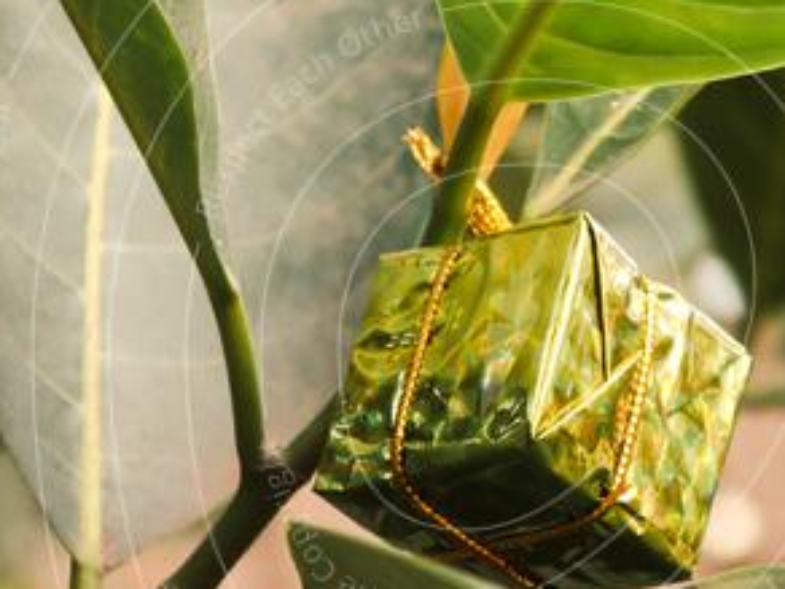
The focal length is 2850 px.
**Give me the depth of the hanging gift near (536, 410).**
10.9 inches.

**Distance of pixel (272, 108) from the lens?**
12.5 inches.

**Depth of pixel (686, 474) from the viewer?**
11.6 inches.

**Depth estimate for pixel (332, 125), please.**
12.5 inches.

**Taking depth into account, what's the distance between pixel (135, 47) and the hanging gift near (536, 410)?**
2.1 inches.

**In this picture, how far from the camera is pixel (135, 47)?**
10.2 inches.

